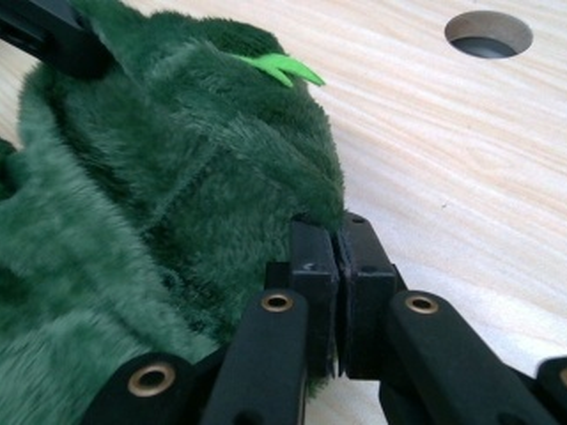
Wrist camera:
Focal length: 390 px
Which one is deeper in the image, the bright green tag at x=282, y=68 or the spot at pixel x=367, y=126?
My answer is the spot at pixel x=367, y=126.

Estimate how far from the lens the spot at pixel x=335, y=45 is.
That's 242 mm.

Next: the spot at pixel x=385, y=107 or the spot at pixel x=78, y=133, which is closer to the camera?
The spot at pixel x=78, y=133 sits closer.

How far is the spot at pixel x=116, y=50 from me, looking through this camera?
116 mm, roughly.

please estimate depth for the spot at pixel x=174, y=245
The depth is 128 mm.

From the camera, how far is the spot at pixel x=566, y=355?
Estimated at 135 mm.

